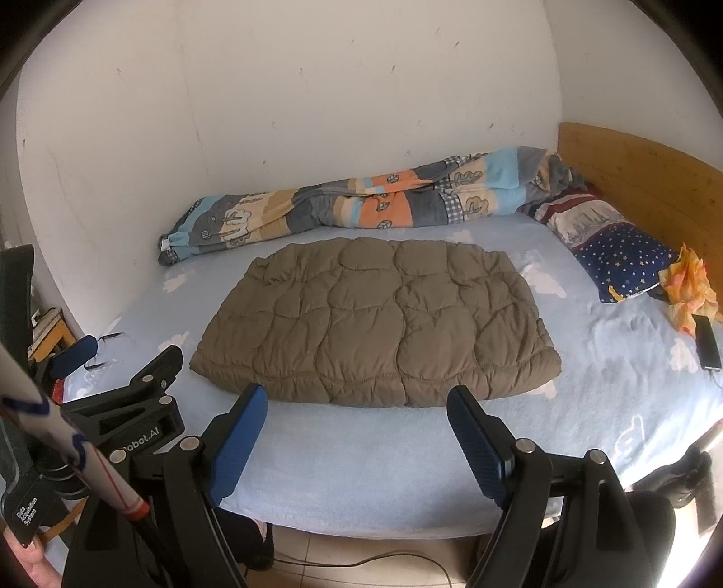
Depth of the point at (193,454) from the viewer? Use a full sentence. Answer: The point at (193,454) is at a depth of 7.2cm.
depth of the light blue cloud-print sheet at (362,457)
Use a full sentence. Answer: The light blue cloud-print sheet at (362,457) lies at roughly 31.1cm from the camera.
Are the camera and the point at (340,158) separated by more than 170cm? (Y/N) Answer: N
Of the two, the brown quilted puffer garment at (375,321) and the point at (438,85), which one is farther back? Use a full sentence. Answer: Comparing how far the brown quilted puffer garment at (375,321) and the point at (438,85) are from the camera, the farther is the point at (438,85).
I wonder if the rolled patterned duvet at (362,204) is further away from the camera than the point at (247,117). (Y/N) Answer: N
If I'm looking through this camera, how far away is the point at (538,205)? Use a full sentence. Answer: The point at (538,205) is at a depth of 80.3cm.
